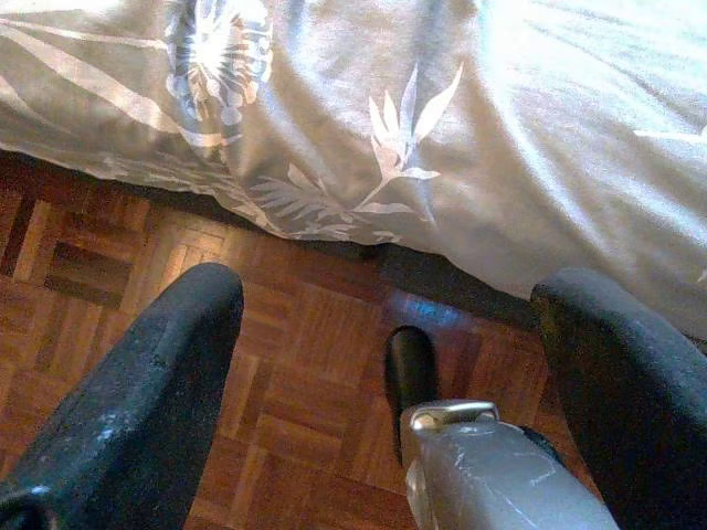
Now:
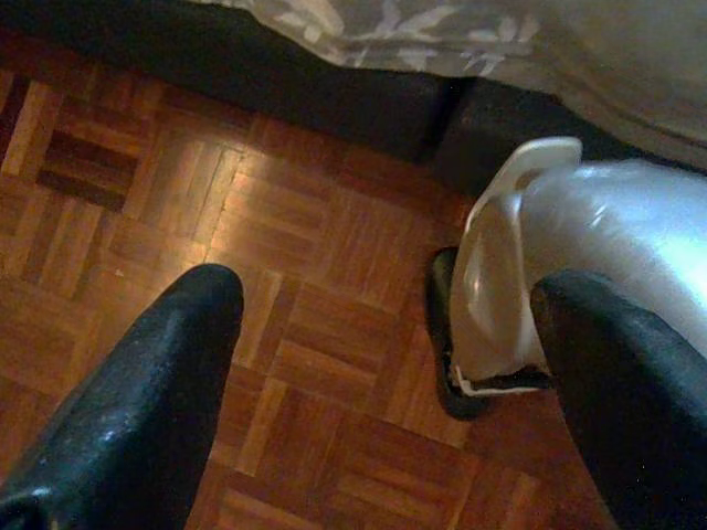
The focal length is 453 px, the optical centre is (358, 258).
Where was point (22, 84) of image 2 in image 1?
[29, 203]
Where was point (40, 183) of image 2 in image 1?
[47, 287]
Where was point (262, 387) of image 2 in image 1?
[245, 454]
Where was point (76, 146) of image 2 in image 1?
[77, 254]
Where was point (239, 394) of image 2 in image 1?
[225, 461]
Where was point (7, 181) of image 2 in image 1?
[18, 287]
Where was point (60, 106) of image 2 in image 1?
[62, 221]
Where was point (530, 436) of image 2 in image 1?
hidden
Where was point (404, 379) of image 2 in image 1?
[365, 442]
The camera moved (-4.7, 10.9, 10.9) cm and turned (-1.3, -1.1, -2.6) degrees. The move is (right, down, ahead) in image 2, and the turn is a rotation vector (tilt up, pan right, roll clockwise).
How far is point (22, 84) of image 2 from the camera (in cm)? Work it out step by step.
Match in image 1: (29, 203)
Lens distortion: small
Without the rotation = (29, 203) rotated by (1.3, 1.1, 2.6) degrees = (44, 179)
Parallax in y = 179 − 84 = 95 px
Pixels from centre = 179 − 258 = -79 px
Depth = (focal length × move down − pixels from centre × move ahead) / parallax = (453 × 10.9 − (-79) × 10.9) / 95 = (4937.7 − (-861.1)) / 95 = 5798.8 / 95 = 61.0 cm
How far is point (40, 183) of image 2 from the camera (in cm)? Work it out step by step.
Match in image 1: (47, 287)
Lens distortion: small
Without the rotation = (47, 287) rotated by (1.3, 1.1, 2.6) degrees = (59, 263)
Parallax in y = 263 − 183 = 80 px
Pixels from centre = 263 − 258 = 5 px
Depth = (focal length × move down − pixels from centre × move ahead) / parallax = (453 × 10.9 − 5 × 10.9) / 80 = (4937.7 − 54.5) / 80 = 4883.2 / 80 = 61.0 cm
